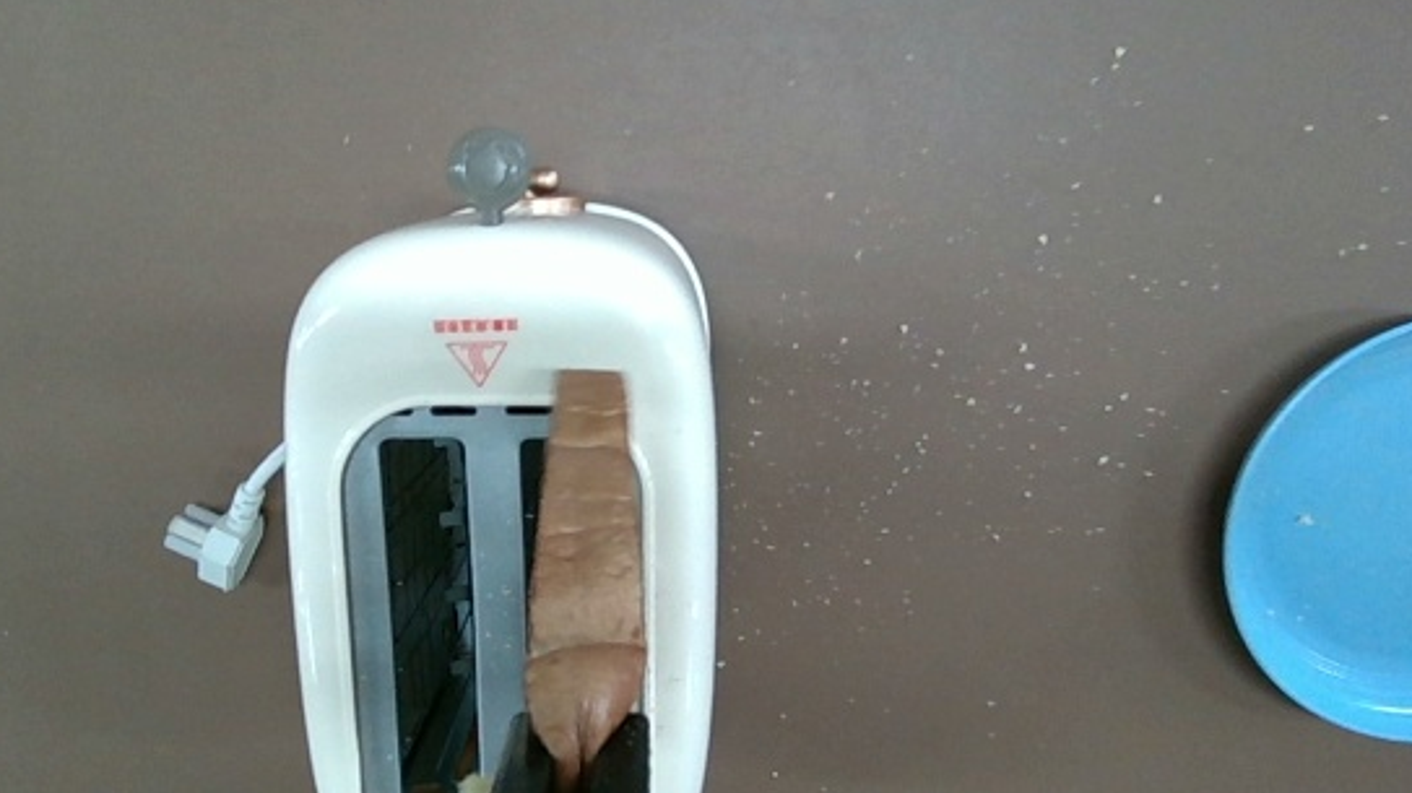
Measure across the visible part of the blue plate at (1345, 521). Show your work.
True size ≈ 17.1 cm
Opposite edges: (1344, 354), (1344, 726)
Apparent size = 726 − 354 = 372 px
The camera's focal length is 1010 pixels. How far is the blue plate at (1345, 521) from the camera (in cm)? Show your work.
Depth = focal length × true size ÷ apparent size = 1010 × 17.1 ÷ 372 = 46.4 cm
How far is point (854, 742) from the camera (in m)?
0.485
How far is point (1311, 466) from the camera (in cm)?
44.5
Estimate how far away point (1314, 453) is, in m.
0.444
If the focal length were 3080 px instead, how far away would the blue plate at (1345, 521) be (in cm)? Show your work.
Depth = focal length × true size ÷ apparent size = 3080 × 17.1 ÷ 372 = 141.6 cm
